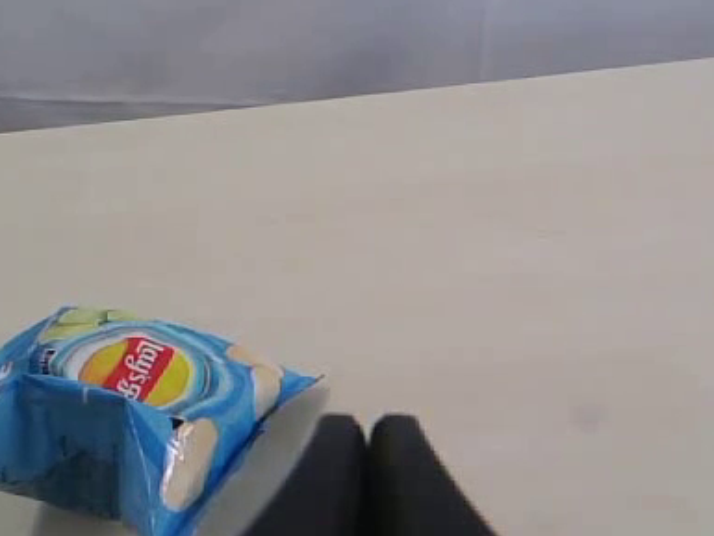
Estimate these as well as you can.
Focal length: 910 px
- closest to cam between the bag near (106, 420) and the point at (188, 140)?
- the bag near (106, 420)
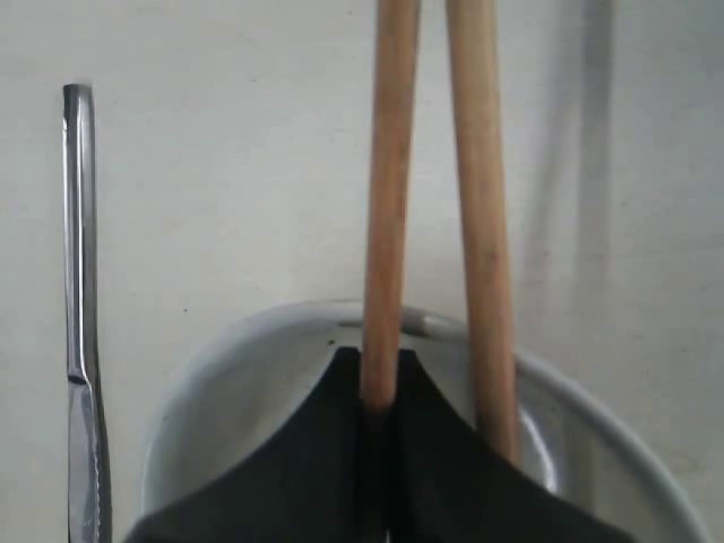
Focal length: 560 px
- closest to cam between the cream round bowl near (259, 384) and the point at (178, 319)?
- the cream round bowl near (259, 384)
